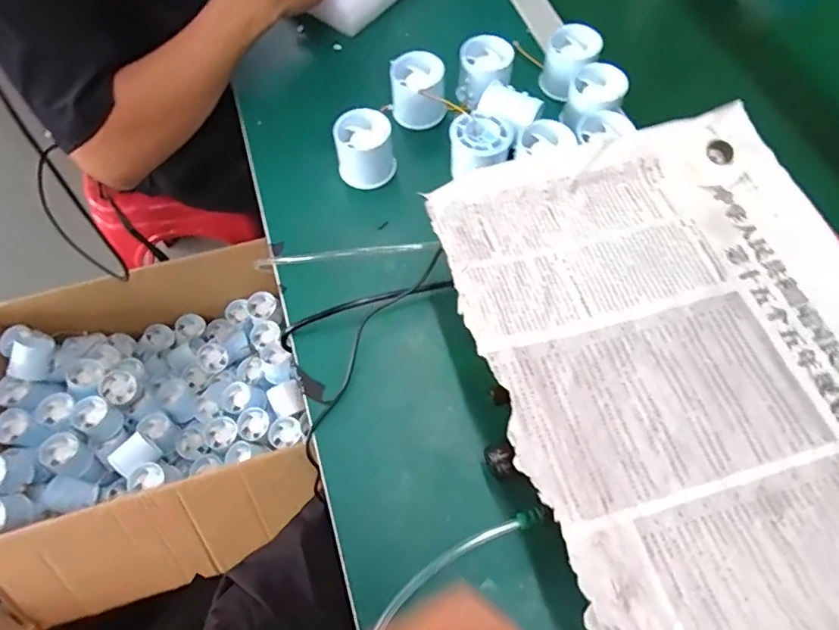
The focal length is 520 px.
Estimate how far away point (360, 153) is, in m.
0.481
